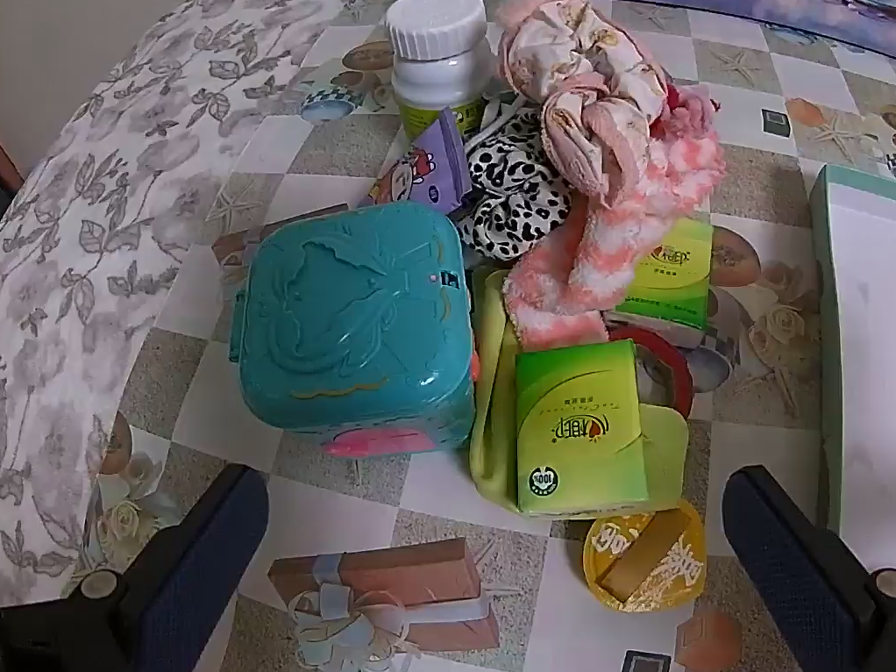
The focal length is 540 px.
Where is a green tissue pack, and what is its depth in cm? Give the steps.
Location: (579, 442)
Endpoints: (518, 438), (640, 424)
Apparent span = √((640 - 518)² + (438 - 424)²) = 123 px
Actual span ≈ 4.6 cm
Distance from the camera = focal length · actual span / apparent span = 540 · 4.6 / 123 = 20.2 cm
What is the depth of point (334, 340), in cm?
16.7
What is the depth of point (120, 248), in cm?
32.0
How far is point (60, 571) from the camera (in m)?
0.210
